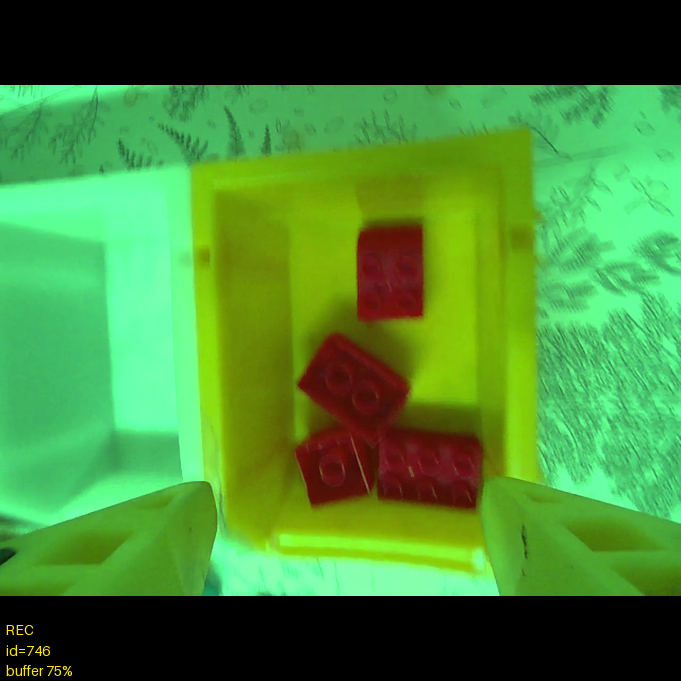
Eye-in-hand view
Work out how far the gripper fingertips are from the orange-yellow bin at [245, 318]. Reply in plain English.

I estimate 10.3 cm.

